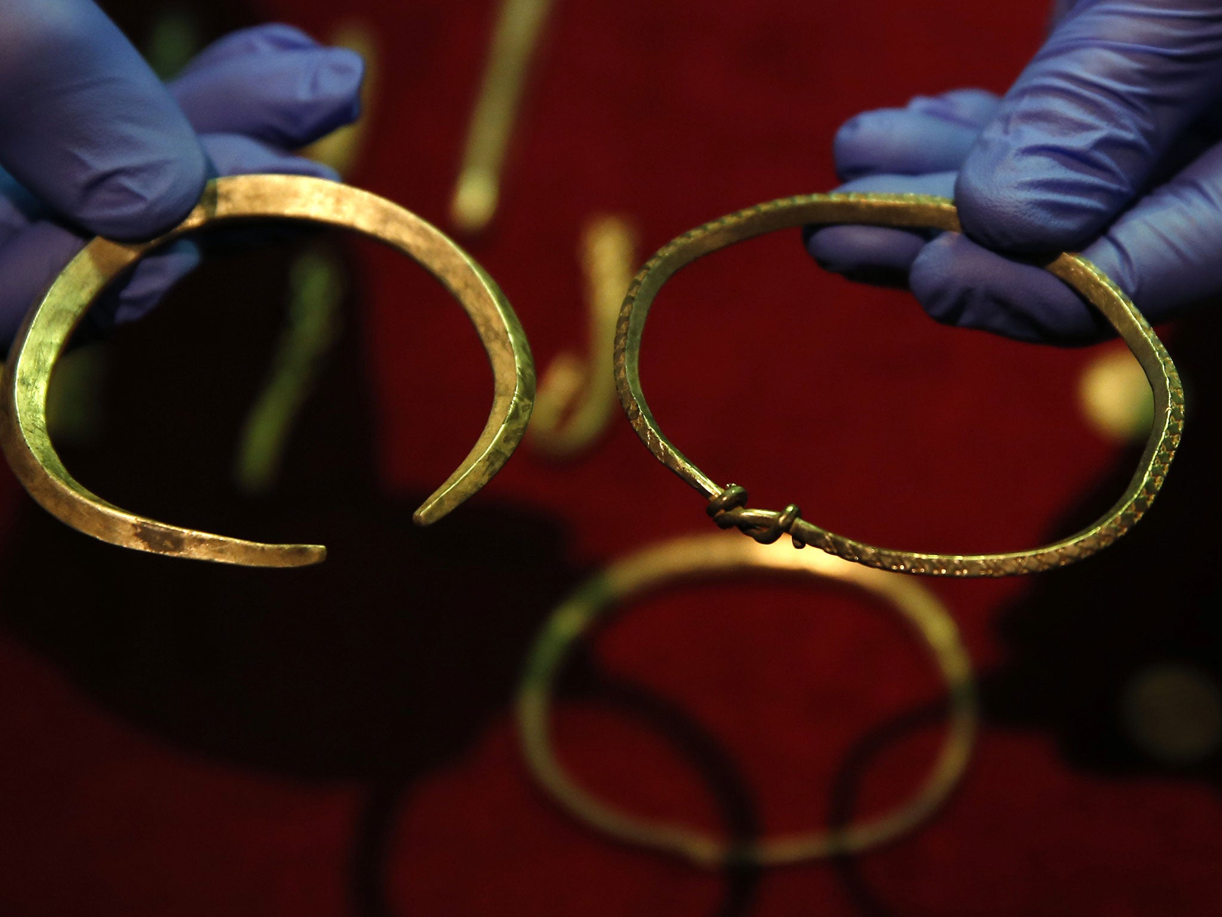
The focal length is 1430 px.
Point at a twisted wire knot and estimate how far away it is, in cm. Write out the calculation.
Position in the image: (753, 519)
Edges: (709, 501), (805, 543)
Size in pixels = √((805 - 709)² + (543 - 501)²) = 105 px
Physical size ≈ 1.3 cm
Depth = focal length × physical size / size in pixels = 1430 × 1.3 / 105 = 17.7 cm
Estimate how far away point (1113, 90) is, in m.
0.21
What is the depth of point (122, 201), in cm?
20.3
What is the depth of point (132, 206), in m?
0.20
